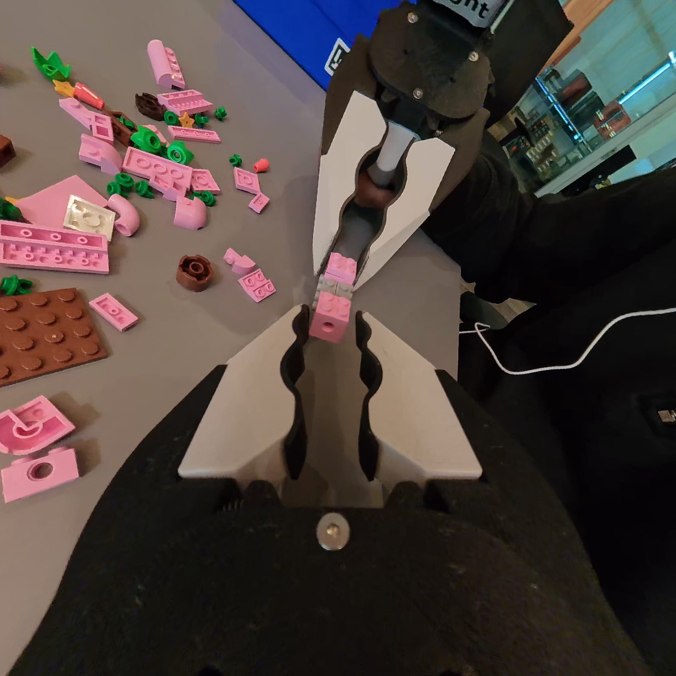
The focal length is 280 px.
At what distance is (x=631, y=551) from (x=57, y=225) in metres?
0.321

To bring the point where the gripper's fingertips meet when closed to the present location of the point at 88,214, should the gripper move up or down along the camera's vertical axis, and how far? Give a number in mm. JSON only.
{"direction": "up", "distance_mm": 42}

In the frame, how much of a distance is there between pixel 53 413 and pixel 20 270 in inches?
2.44

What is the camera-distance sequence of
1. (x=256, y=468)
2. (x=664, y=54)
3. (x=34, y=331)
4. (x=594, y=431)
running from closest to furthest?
(x=256, y=468)
(x=34, y=331)
(x=594, y=431)
(x=664, y=54)

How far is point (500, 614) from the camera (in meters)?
0.041

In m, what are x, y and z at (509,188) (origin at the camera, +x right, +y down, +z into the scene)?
(0.186, -0.162, 0.308)

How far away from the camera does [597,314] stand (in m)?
0.227

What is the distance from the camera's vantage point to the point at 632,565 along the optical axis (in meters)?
0.148

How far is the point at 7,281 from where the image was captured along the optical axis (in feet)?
0.338

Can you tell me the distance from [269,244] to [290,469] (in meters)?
0.156

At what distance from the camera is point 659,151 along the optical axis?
2963mm

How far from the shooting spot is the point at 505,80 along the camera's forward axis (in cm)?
164.5

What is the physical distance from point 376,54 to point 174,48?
168mm

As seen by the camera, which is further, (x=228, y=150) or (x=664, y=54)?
(x=664, y=54)

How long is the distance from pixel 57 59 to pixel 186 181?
8.0 cm

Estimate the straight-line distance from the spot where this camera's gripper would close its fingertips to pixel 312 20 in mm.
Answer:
335

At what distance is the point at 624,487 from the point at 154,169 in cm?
32.6

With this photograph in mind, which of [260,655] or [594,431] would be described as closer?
[260,655]

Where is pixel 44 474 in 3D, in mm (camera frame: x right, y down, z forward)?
(-97, 45, 93)

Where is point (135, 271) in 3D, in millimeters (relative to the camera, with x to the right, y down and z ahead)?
(-97, -32, 136)

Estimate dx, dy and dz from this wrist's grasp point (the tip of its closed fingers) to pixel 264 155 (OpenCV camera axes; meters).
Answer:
(-0.058, -0.130, 0.072)

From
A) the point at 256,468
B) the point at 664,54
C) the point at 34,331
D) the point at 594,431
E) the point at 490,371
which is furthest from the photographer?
the point at 664,54

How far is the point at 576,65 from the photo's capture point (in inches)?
169.13

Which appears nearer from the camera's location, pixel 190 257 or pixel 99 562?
pixel 99 562

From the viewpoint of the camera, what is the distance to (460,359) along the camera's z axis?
0.280 metres

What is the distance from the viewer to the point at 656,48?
3710 millimetres

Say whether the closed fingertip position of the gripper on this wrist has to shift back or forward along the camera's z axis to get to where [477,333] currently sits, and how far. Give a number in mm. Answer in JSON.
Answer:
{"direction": "forward", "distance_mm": 152}
